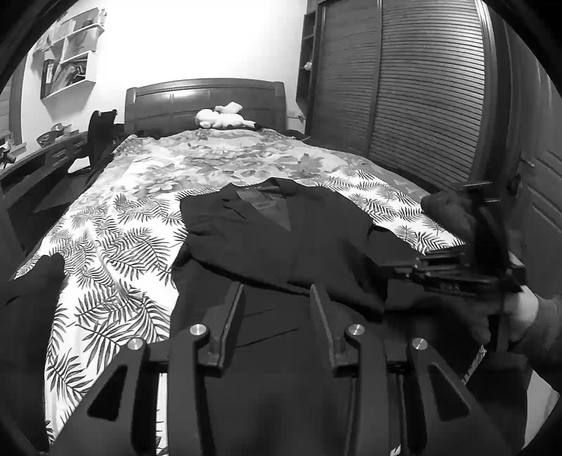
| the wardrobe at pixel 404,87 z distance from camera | 78.7 centimetres |
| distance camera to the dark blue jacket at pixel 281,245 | 40.3 centimetres |
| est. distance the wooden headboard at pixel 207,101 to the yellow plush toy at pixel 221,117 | 25.9 centimetres |
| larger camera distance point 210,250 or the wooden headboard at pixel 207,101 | the wooden headboard at pixel 207,101 |
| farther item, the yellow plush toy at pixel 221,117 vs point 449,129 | the yellow plush toy at pixel 221,117 |
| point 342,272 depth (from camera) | 31.1 centimetres |
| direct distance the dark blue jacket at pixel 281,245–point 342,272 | 13.5 centimetres |
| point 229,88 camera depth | 154.3 centimetres |
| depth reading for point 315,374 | 18.9 centimetres |
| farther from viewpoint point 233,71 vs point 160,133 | point 233,71 |
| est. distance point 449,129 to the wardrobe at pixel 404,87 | 34.3 centimetres |
